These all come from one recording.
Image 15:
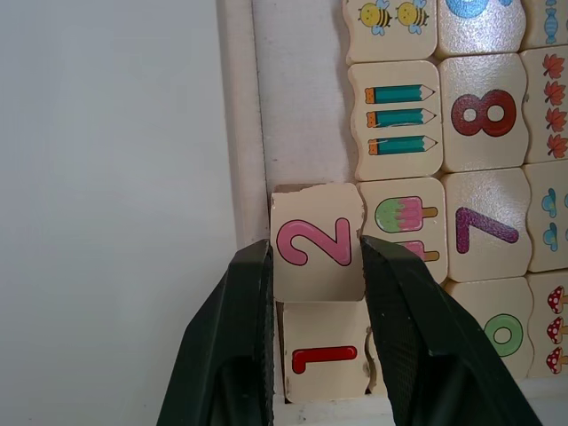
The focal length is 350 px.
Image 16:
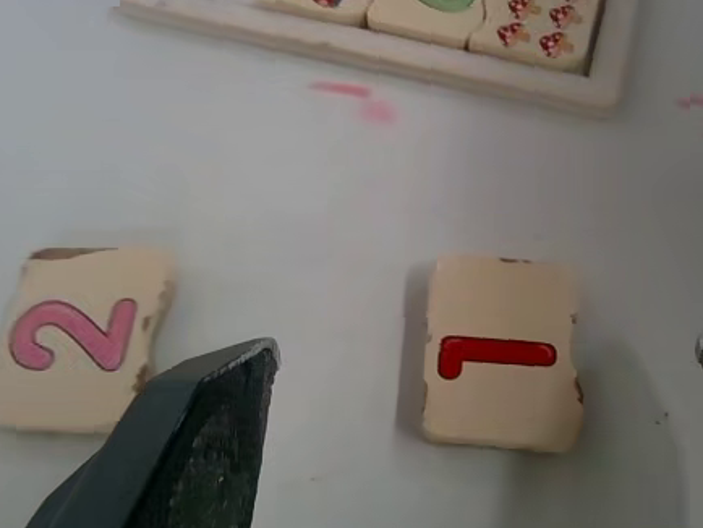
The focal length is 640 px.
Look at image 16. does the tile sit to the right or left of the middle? left
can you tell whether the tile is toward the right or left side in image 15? right
